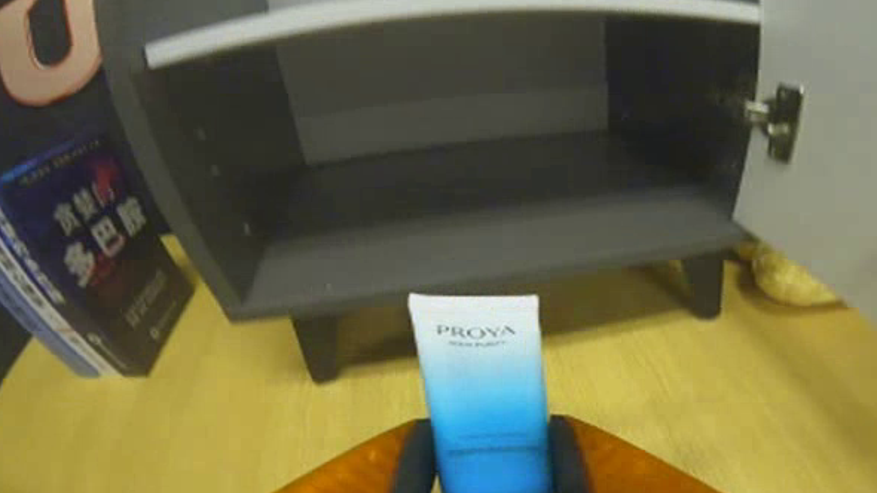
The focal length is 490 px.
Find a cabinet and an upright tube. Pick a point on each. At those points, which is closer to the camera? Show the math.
Cabinet: pixel (449, 205), depth: about 50.0 cm
Upright tube: pixel (483, 413), depth: about 14.2 cm
Depths: 14.2 < 50.0
Closer: upright tube
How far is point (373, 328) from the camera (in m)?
0.534
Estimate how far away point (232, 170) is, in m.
0.377
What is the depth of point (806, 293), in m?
0.472
